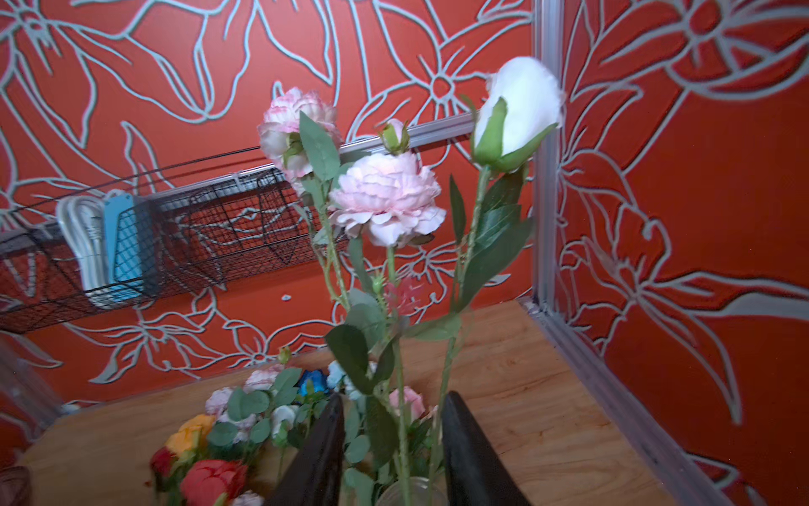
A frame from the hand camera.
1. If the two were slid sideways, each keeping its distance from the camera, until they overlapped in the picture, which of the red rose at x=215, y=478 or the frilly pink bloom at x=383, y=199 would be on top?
the frilly pink bloom
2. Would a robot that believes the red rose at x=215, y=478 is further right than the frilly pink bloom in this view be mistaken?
yes
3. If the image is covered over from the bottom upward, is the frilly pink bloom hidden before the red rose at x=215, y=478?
no
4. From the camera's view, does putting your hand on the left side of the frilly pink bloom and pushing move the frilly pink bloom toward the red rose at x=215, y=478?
no
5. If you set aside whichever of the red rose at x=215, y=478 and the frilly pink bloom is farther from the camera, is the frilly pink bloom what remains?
yes
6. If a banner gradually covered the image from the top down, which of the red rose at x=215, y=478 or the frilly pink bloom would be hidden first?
the frilly pink bloom
